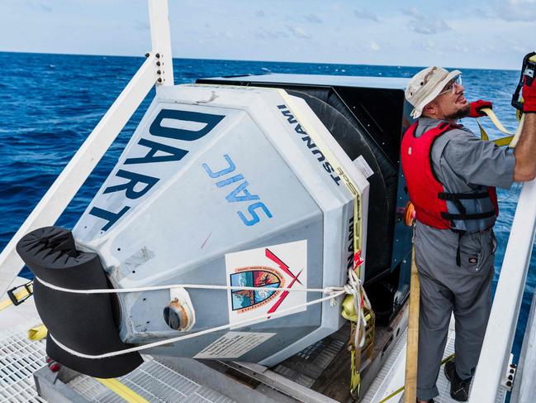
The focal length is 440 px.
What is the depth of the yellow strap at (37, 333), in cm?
214.8
